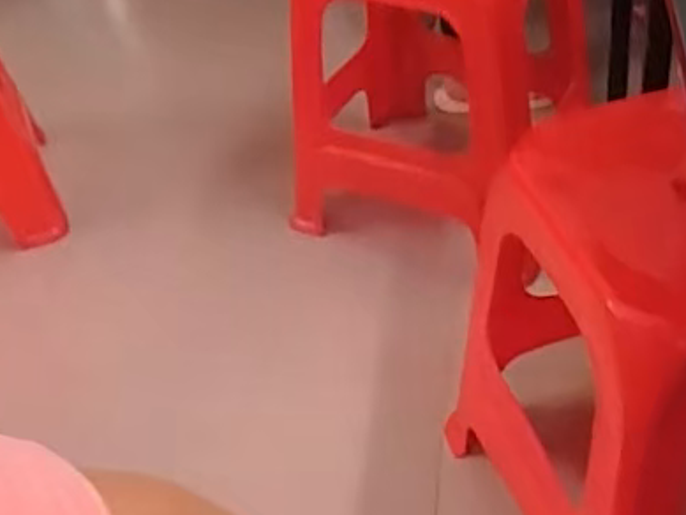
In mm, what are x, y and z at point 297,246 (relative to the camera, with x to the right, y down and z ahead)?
(-80, -22, 1889)

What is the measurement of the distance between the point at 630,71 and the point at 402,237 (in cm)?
57.6

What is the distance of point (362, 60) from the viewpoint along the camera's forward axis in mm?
1553

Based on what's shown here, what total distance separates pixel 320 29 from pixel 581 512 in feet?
2.684

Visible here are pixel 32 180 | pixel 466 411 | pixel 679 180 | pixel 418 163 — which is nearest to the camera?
pixel 679 180

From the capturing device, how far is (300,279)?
1.857 metres

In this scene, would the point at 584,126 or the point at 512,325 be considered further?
the point at 512,325

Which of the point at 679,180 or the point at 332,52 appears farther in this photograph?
the point at 332,52

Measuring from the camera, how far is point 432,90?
188.3 cm

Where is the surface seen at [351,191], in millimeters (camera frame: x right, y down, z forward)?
(15, -102, 1582)

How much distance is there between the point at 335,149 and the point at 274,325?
1.594 ft

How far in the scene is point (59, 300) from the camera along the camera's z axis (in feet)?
6.759

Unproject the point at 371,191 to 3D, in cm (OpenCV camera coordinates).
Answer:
(4.5, -10.1, 156.8)

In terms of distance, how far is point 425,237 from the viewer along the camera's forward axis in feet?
5.145

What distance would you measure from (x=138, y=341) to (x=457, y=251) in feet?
2.492

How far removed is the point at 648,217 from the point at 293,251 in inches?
41.45

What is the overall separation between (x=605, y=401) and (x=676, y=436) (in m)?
0.069

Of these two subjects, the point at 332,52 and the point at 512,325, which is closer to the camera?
the point at 512,325

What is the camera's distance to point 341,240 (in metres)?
1.668

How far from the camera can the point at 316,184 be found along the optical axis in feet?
5.231

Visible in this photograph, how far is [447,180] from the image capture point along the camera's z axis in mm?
1489

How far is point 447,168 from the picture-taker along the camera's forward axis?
1475mm

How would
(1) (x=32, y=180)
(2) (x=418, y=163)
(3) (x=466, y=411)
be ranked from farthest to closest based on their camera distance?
1. (1) (x=32, y=180)
2. (2) (x=418, y=163)
3. (3) (x=466, y=411)
